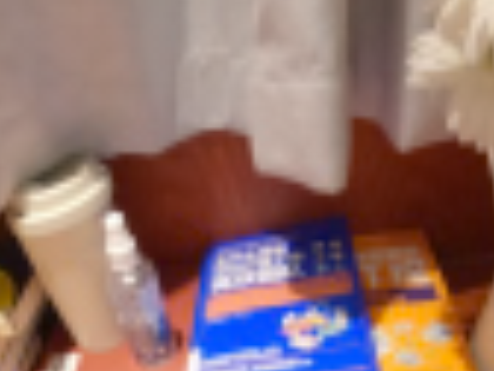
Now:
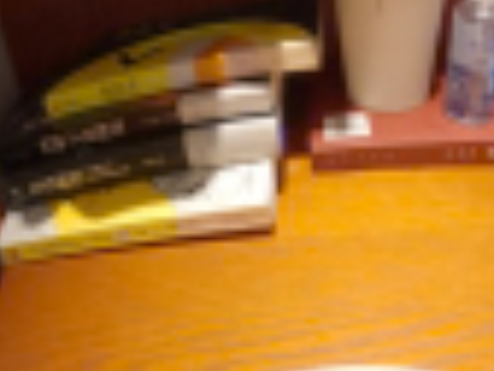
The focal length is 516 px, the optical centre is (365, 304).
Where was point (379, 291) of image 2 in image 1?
out of view
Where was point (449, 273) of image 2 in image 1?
out of view
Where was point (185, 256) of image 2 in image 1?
out of view
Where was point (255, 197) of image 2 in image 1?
out of view
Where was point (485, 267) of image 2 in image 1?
out of view
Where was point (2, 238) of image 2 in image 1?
out of view
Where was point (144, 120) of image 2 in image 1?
out of view
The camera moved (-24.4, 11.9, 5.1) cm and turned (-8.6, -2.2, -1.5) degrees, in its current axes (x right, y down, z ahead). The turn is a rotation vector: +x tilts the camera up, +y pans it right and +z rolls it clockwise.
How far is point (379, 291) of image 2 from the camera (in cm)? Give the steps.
Match in image 1: out of view, so can't triangulate
Depth by eye ≈ 29.1 cm
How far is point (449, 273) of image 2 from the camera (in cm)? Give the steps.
Match in image 1: out of view, so can't triangulate
Depth by eye ≈ 29.9 cm
